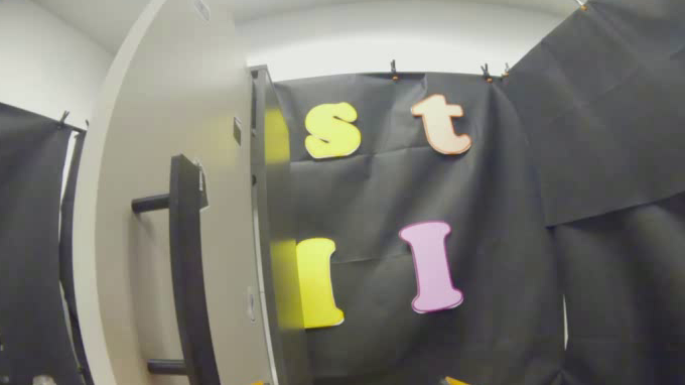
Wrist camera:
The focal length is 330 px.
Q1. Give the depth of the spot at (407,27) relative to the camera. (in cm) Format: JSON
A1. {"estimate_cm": 127.3}

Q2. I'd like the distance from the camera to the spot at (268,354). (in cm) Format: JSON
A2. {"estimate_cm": 41.2}

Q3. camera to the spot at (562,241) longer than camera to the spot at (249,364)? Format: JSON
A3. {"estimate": true}

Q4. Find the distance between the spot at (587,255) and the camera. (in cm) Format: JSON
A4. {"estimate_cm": 68.2}

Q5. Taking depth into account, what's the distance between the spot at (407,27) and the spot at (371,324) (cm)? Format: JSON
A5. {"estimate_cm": 137.5}

